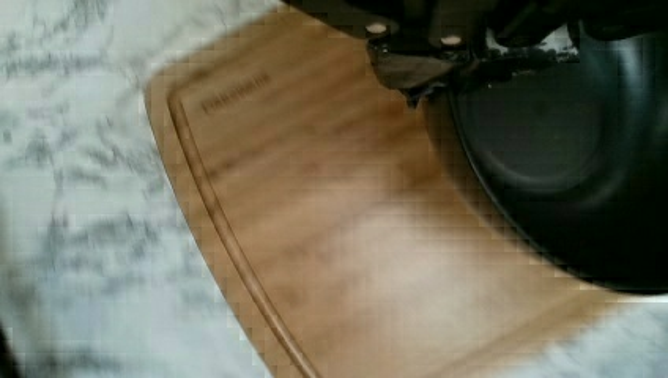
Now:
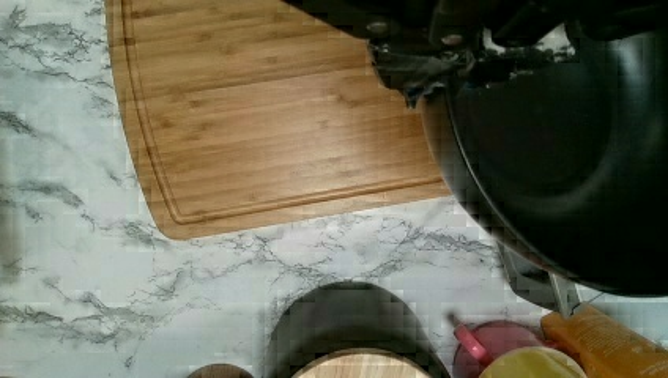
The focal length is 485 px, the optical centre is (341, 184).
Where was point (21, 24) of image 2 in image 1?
[67, 237]
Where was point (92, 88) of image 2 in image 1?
[181, 285]
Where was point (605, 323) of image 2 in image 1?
out of view
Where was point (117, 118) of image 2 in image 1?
[224, 314]
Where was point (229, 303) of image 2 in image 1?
out of view
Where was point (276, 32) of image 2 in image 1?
[397, 128]
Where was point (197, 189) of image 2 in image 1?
[366, 377]
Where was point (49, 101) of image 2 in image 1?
[130, 322]
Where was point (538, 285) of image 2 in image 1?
out of view
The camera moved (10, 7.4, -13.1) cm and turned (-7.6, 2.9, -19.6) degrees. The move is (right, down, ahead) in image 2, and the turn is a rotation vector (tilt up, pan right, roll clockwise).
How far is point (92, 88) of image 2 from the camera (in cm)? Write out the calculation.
Match in image 1: (181, 285)
Lens distortion: small
Corrected for the turn = (181, 285) rotated by (7.6, -2.9, 19.6) degrees = (142, 158)
Shift in y = 158 - 88 = 70 px
Pixels from centre = 158 - 184 = -26 px
Depth = (focal length * move down - pixels from centre * move ahead) / shift = (485 * 7.4 - (-26) * (-13.1)) / 70 = (3589 - 340.6) / 70 = 3248.4 / 70 = 46.4 cm
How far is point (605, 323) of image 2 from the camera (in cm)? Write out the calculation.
Match in image 1: out of view, so can't triangulate
Estimated depth ~ 45.1 cm
